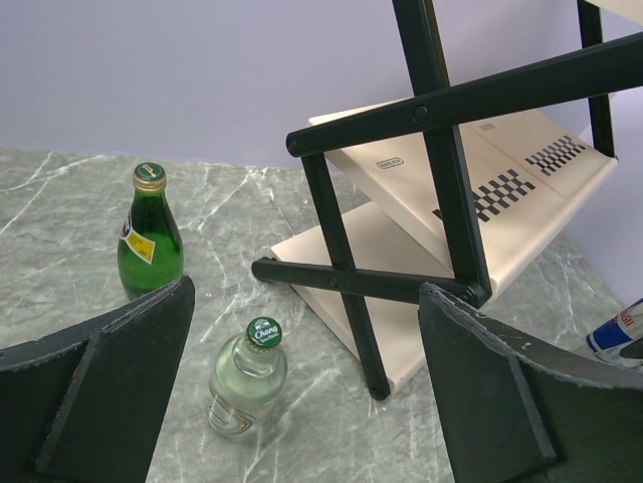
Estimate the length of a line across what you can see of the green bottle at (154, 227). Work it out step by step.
Real span ≈ 5.3 cm
Edge pixels: (121, 234), (176, 224)
Apparent span = √((176 - 121)² + (234 - 224)²) = 56 px
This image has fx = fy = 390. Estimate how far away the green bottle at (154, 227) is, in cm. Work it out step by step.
Depth = focal length · real span / apparent span = 390 · 5.3 / 56 = 36.9 cm
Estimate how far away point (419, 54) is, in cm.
28.2
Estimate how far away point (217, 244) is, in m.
0.561
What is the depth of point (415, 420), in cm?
46.9
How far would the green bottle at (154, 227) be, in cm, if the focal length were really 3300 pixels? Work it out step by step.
Depth = focal length · real span / apparent span = 3300 · 5.3 / 56 = 312.3 cm
